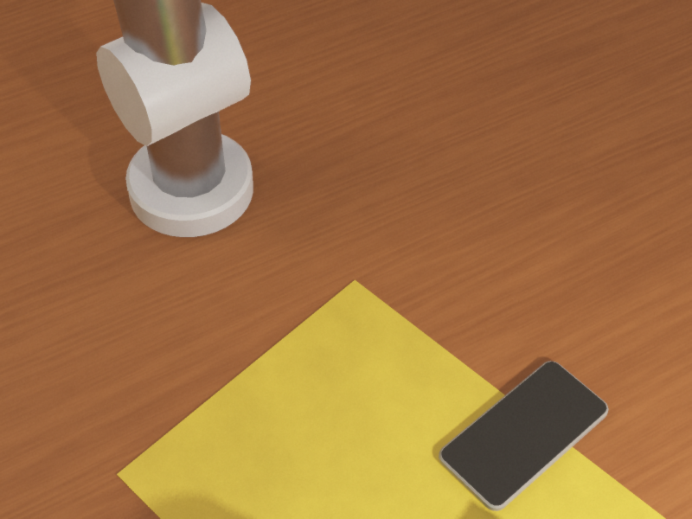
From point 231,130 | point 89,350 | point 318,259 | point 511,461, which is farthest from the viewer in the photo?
point 231,130

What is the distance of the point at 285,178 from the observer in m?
1.21

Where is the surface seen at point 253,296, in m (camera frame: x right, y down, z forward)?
(-0.094, 0.038, 1.106)

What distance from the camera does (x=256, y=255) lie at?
1.14 meters

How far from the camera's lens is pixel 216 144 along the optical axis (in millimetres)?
1114

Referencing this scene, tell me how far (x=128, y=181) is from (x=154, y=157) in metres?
0.06

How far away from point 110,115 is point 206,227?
8.89 inches

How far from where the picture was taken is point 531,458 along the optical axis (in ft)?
3.22

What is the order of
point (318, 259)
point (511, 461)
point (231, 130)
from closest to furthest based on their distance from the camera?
1. point (511, 461)
2. point (318, 259)
3. point (231, 130)

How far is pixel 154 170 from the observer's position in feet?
3.72

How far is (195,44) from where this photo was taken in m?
1.01

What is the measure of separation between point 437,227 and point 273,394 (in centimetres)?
26.8

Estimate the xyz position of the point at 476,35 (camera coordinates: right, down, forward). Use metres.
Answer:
(0.164, -0.282, 1.365)

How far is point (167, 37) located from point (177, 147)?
13.4cm

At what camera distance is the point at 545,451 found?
98.6cm

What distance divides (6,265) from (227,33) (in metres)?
0.34

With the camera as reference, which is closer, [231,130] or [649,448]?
[649,448]

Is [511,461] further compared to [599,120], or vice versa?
[599,120]

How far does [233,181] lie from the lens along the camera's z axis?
115.8cm

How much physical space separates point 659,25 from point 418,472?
716 mm

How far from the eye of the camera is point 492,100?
1.29 metres

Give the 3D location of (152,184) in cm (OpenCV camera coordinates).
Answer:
(-20.6, -8.0, 115.4)

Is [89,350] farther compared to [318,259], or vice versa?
[318,259]
